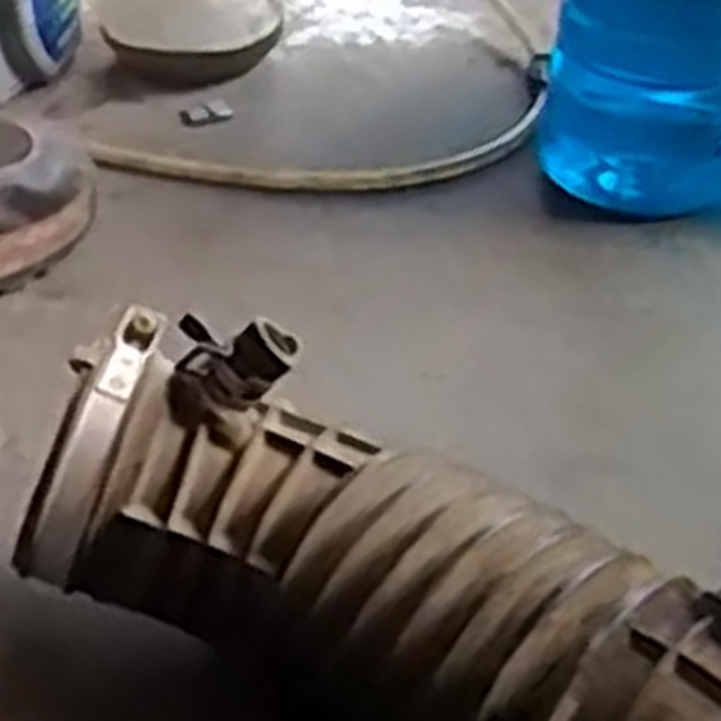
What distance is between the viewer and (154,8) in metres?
0.755

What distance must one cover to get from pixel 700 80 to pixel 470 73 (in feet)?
0.611

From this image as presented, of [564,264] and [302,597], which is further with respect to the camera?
[564,264]

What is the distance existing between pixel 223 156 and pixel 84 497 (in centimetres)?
33.5

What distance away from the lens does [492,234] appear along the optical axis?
67.0 centimetres

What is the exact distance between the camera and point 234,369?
1.357ft

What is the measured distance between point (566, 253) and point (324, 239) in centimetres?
11.4

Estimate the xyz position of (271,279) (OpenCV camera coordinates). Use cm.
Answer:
(-4.0, -3.7, 64.8)

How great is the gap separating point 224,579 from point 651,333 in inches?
10.26

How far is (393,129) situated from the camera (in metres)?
0.752

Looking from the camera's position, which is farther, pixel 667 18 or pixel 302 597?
pixel 667 18

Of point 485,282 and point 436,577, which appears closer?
point 436,577

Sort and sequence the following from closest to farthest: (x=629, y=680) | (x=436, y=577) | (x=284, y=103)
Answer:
(x=629, y=680)
(x=436, y=577)
(x=284, y=103)

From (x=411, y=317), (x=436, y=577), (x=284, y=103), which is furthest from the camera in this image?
(x=284, y=103)

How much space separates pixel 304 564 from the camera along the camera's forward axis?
0.402 metres

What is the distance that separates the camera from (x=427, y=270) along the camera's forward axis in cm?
65.0

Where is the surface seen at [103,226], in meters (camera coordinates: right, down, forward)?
(-0.120, -0.063, 0.660)

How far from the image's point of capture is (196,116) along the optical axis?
0.750 meters

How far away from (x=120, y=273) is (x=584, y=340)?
20.7cm

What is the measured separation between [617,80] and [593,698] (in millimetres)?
398

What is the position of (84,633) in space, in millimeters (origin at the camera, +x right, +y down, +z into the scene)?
(-85, 83, 453)

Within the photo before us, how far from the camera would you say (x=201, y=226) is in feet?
2.204

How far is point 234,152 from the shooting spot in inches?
28.42
